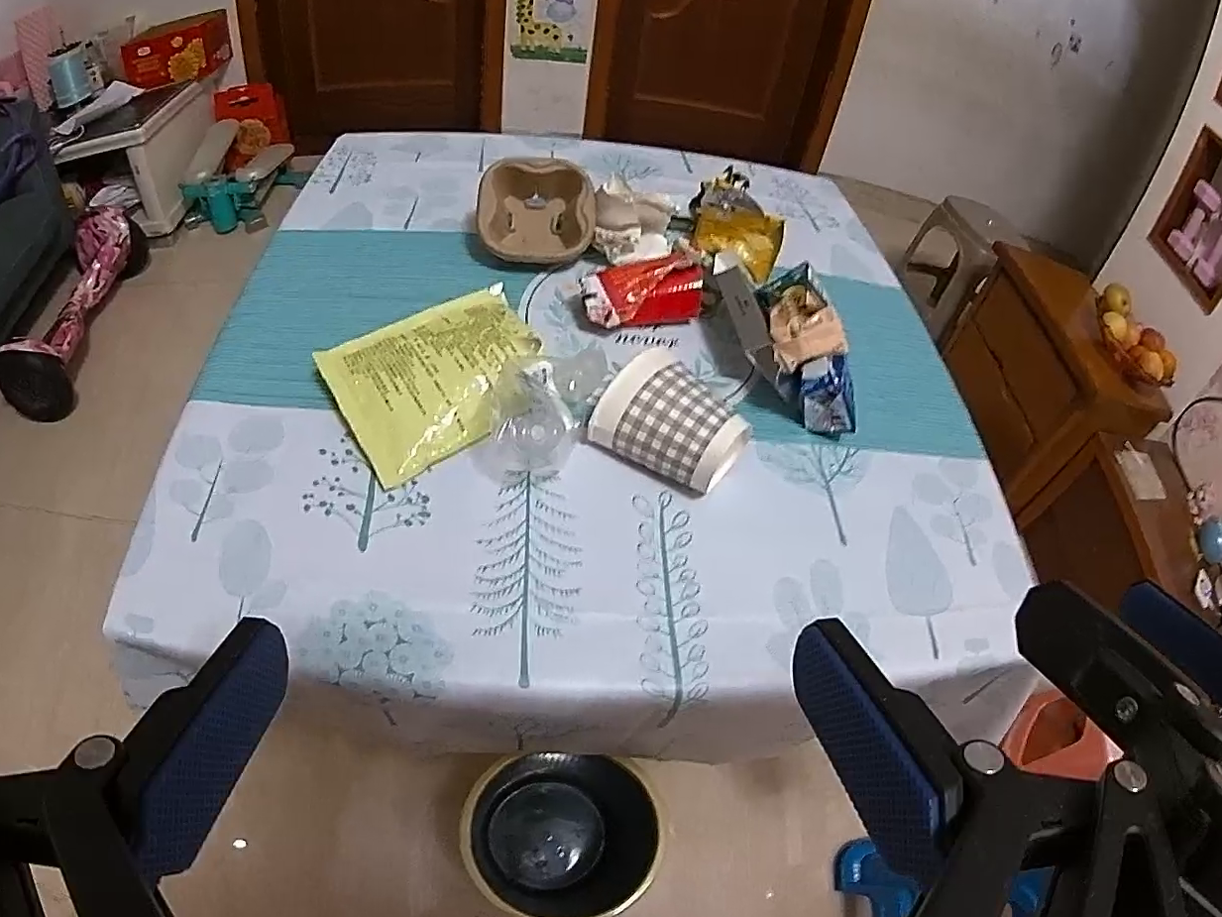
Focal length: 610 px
[request] A hand sweeping in sideways from the left side of the frame would come level with which one first, the wrappers or the pulp cup carrier?
[reply] the pulp cup carrier
[request] If this photo is mirrored horizontally, which side of the wrappers will the pulp cup carrier be on, right or left?
[reply] right
[request] If the checked paper cup were picked up and set down right beside the pulp cup carrier, would it have moved mostly toward the camera or away from the camera?
[reply] away from the camera
